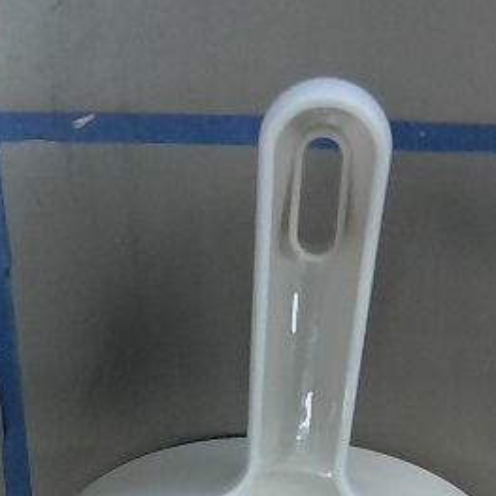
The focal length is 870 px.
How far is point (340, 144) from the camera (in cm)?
29.1
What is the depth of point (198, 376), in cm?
31.5
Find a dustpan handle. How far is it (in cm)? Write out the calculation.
Location: (308, 295)
Opposite edges: (312, 472), (327, 80)
Span in the image = √((327 - 312)² + (472 - 80)²) = 392 px
Physical span ≈ 13.7 cm
Depth = focal length × physical span / span in the image = 870 × 13.7 / 392 = 30.4 cm
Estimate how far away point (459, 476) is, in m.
0.327
